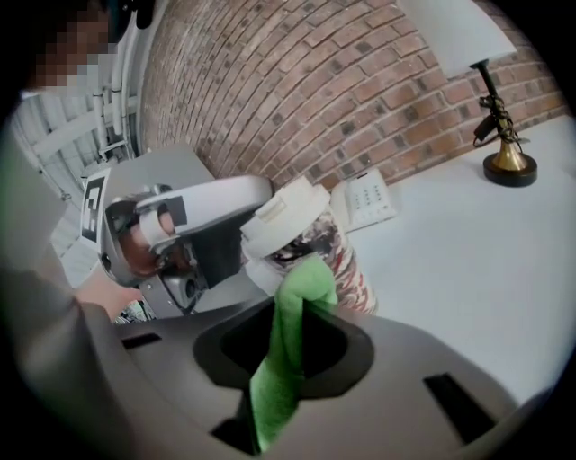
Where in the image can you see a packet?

Not in view.

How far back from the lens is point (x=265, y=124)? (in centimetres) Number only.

43.2

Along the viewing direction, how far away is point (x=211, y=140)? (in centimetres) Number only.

56.7

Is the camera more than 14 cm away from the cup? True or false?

False.

